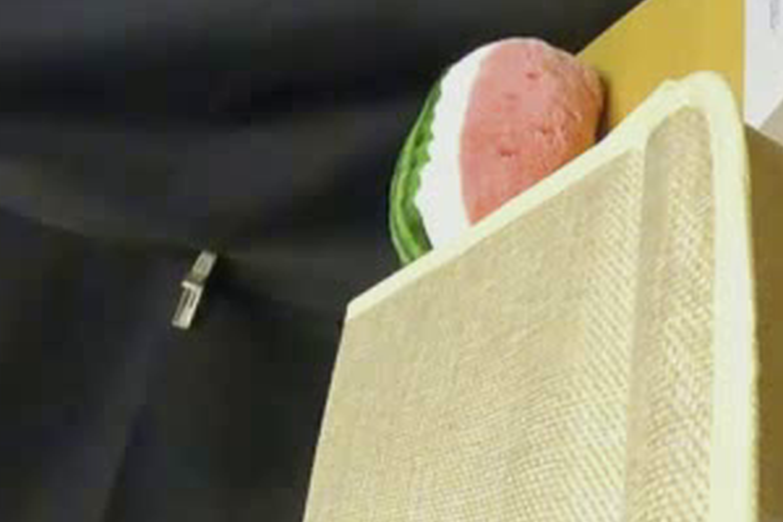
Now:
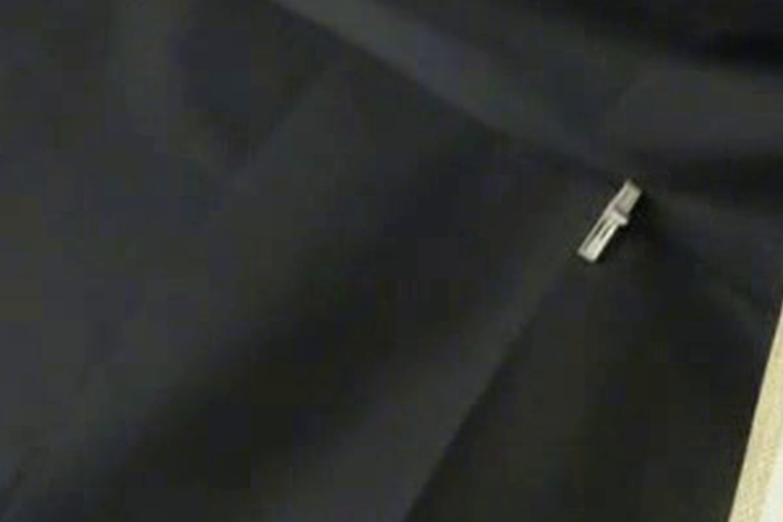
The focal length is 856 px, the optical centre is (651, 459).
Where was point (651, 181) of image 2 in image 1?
[220, 244]
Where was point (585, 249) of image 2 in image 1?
[179, 319]
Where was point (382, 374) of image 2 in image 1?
[31, 468]
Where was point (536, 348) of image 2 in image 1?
[151, 414]
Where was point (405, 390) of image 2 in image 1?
[53, 476]
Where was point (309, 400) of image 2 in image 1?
out of view
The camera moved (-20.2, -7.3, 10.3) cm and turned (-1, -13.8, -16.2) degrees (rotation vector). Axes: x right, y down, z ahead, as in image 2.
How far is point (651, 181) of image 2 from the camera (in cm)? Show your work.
Same point in image 1: (220, 244)
Lens distortion: too large to triangulate
Depth by eye: about 95.4 cm
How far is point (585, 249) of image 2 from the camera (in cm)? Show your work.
Same point in image 1: (179, 319)
Lens distortion: too large to triangulate
Depth by eye: about 93.5 cm
